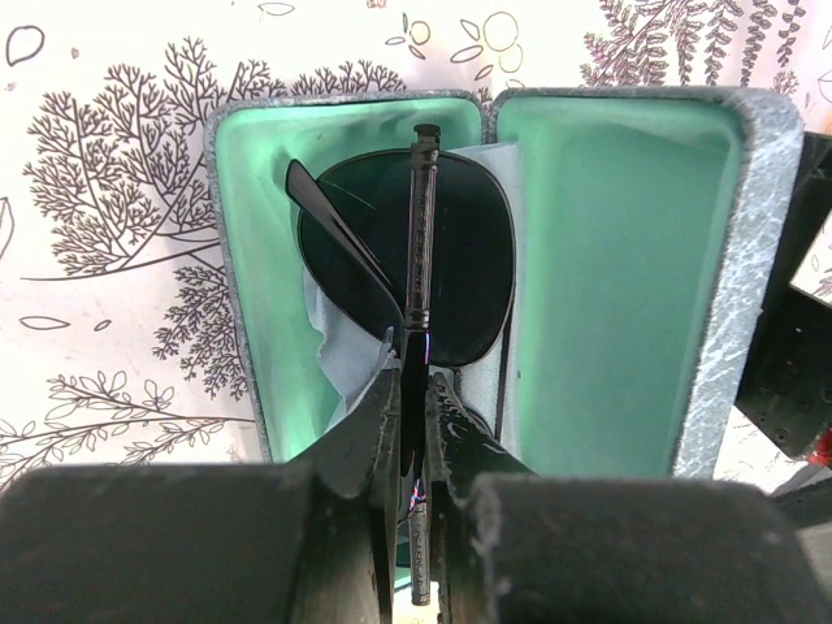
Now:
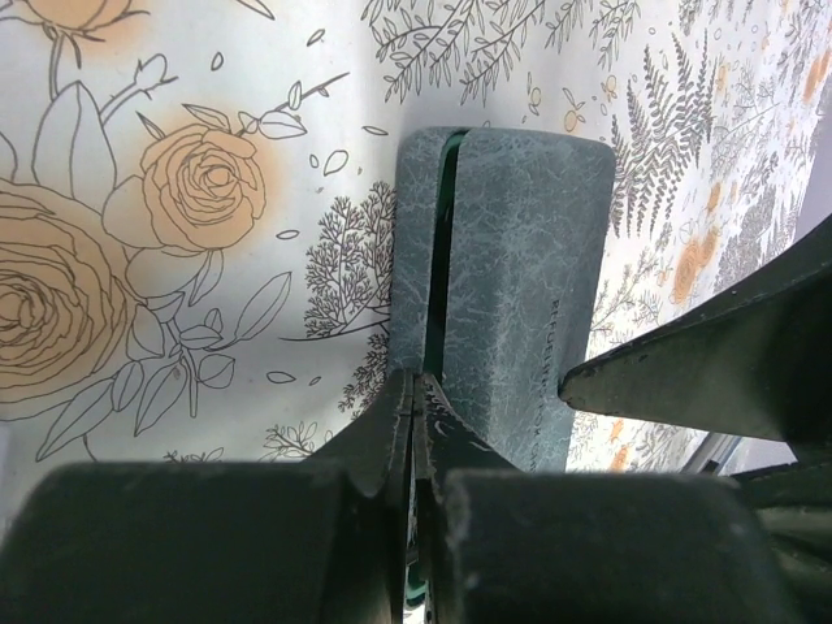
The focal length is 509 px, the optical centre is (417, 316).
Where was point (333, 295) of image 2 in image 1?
[92, 223]
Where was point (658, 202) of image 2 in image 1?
[754, 40]
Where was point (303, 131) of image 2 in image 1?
out of view
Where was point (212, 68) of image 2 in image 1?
out of view
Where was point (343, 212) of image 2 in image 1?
[68, 114]
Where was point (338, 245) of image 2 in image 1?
[76, 158]
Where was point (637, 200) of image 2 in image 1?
[699, 43]
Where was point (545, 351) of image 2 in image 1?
moved
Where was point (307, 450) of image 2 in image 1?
[122, 402]
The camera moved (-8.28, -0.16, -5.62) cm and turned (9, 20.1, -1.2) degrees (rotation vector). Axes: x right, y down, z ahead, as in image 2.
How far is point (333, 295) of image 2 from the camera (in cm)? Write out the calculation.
Match in image 1: (92, 223)
Lens distortion: small
Without the rotation = (92, 223) rotated by (-9, -20.1, 1.2) degrees = (-234, 274)
Shift in x = -234 - 333 = -567 px
Pixels from centre = -234 - 417 = -651 px
Depth = (focal length * move right - pixels from centre * move ahead) / shift = (509 * (-8.28) - (-651) * (-5.62)) / (-567) = (-4214.52 - 3658.62) / (-567) = -7873.14 / (-567) = 13.9 cm
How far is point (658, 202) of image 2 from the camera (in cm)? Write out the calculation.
Match in image 1: (754, 40)
Lens distortion: small
Without the rotation = (754, 40) rotated by (-9, -20.1, 1.2) degrees = (530, 170)
Shift in x = 530 - 658 = -128 px
Pixels from centre = 530 - 417 = 113 px
Depth = (focal length * move right - pixels from centre * move ahead) / shift = (509 * (-8.28) - 113 * (-5.62)) / (-128) = (-4214.52 - (-635.06)) / (-128) = -3579.46 / (-128) = 28.0 cm
